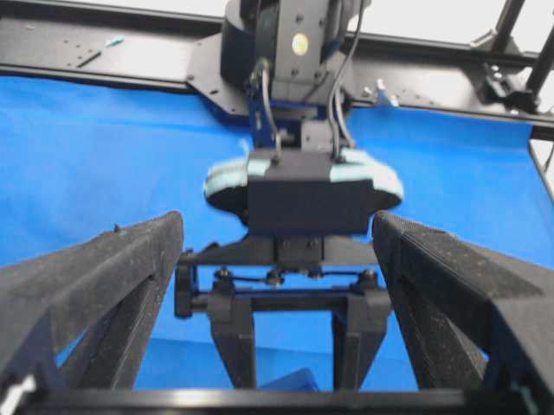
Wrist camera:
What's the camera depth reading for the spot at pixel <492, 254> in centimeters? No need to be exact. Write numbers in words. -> twelve centimetres
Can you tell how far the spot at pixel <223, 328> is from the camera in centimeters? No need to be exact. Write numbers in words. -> thirty centimetres
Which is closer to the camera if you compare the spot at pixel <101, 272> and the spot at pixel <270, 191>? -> the spot at pixel <101, 272>
